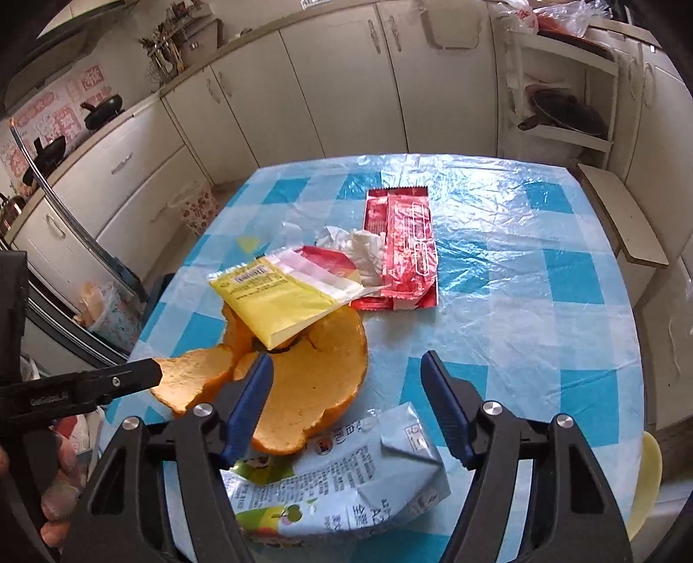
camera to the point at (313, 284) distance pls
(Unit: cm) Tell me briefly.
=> Estimated at 18 cm.
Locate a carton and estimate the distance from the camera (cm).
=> (346, 485), 10 cm
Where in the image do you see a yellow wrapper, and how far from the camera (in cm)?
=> (277, 299), 16 cm
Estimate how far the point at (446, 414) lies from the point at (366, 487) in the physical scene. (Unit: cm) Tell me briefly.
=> Looks like 5 cm.
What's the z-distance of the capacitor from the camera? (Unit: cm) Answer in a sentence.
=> No capacitor in view, so I can't say.
